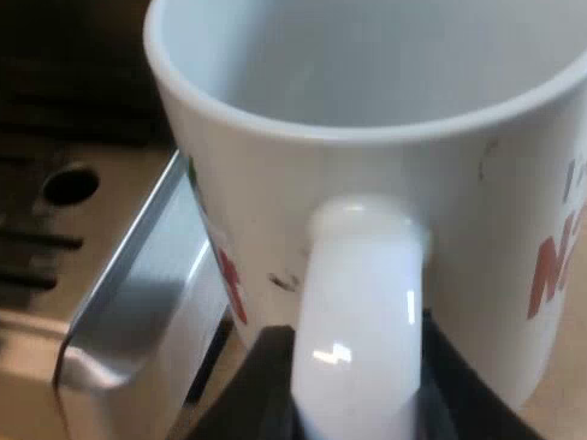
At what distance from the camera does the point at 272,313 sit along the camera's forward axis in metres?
0.143

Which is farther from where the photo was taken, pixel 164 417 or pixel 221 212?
pixel 164 417

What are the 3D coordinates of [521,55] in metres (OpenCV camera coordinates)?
(0.048, -0.035, 0.154)

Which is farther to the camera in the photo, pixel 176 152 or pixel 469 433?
pixel 176 152

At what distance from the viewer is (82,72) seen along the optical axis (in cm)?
29.8

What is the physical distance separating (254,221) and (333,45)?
0.218 feet

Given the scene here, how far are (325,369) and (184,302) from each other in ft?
0.468

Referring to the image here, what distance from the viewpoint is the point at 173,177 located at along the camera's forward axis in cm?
25.5

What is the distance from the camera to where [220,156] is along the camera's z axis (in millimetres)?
119

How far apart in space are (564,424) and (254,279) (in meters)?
0.149

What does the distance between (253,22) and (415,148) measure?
7.2cm

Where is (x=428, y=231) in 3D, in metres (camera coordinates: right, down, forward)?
(0.021, 0.002, 0.114)

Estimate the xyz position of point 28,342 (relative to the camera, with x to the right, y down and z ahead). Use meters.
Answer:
(-0.077, 0.036, 0.221)

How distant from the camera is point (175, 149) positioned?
264 millimetres

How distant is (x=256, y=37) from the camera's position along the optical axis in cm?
16.3

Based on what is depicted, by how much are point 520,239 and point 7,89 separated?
0.778ft

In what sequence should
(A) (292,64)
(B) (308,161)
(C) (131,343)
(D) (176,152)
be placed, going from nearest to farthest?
(B) (308,161) < (A) (292,64) < (C) (131,343) < (D) (176,152)

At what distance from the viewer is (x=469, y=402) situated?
81 mm

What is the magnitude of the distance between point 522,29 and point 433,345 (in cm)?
8.5

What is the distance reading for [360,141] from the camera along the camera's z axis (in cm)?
10.3

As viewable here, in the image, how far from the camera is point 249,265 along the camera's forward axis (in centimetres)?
13.6

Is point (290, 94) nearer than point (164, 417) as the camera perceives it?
Yes

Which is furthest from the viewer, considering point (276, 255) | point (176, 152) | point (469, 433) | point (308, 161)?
point (176, 152)
